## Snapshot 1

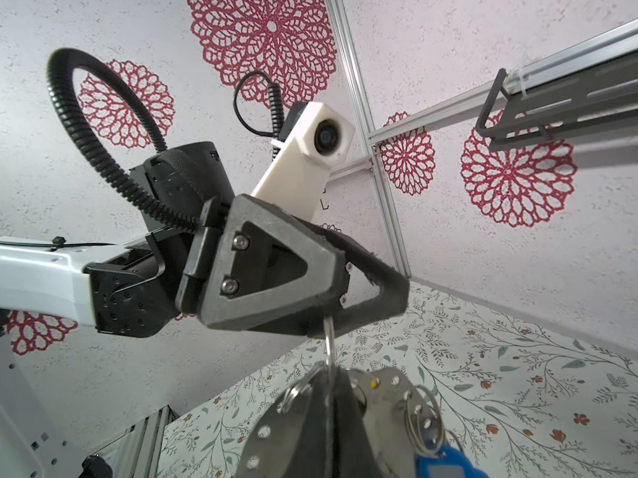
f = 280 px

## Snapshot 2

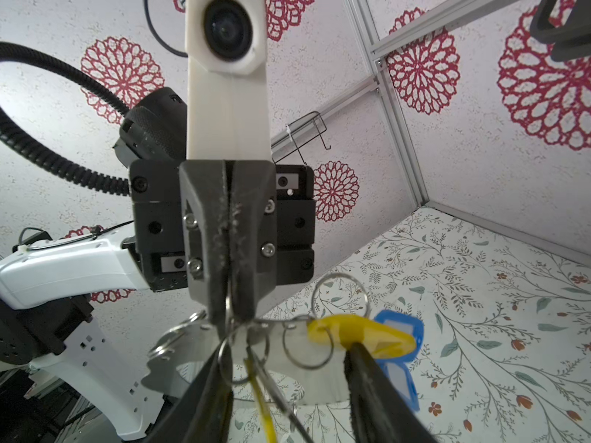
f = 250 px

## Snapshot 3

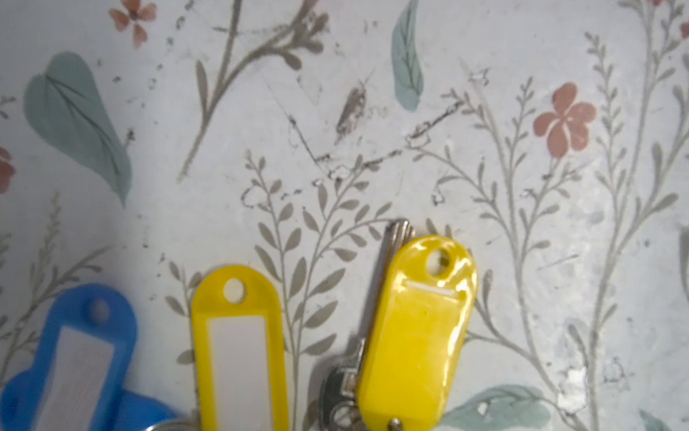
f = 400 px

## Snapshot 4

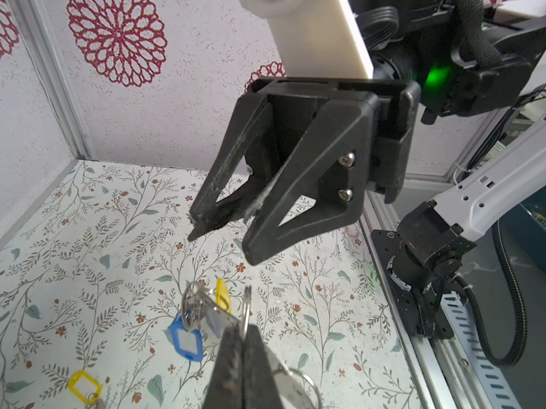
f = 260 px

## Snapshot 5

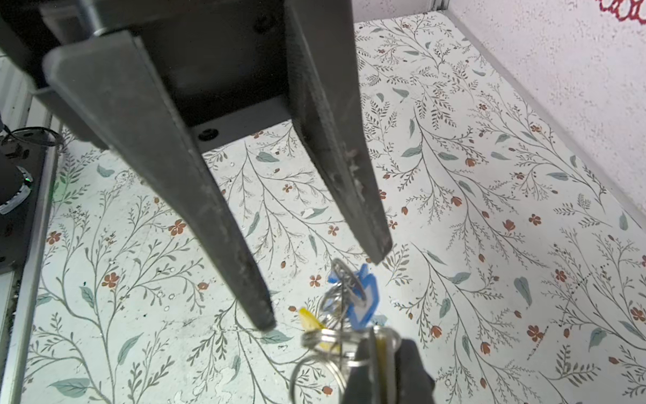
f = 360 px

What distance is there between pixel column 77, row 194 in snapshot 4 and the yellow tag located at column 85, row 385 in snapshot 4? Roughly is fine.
0.38 metres.
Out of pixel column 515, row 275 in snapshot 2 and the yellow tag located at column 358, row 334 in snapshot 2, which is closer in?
The yellow tag located at column 358, row 334 in snapshot 2.
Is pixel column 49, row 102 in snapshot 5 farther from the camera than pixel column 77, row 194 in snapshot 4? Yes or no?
No.
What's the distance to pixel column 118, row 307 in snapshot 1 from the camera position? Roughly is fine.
0.23 metres.
